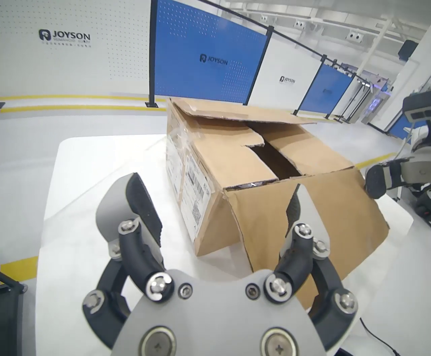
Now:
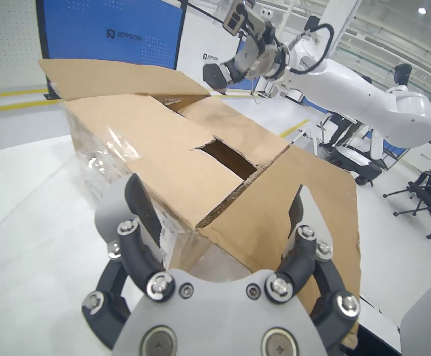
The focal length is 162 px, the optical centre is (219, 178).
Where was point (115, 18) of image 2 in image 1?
[209, 45]
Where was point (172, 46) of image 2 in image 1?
[253, 69]
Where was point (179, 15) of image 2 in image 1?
[264, 41]
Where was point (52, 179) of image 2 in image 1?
[145, 164]
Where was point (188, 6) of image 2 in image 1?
[273, 33]
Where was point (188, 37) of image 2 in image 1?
[268, 61]
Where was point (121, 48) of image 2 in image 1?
[208, 70]
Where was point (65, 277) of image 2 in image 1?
hidden
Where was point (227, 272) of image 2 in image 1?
hidden
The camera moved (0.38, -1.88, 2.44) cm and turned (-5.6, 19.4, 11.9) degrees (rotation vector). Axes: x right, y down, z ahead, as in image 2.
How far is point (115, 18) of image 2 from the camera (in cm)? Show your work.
Match in image 1: (209, 45)
Lens distortion: too large to triangulate
Depth by eye ≈ 142.8 cm
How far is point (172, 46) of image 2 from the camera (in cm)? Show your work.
Match in image 1: (253, 69)
Lens distortion: too large to triangulate
Depth by eye ≈ 202.7 cm
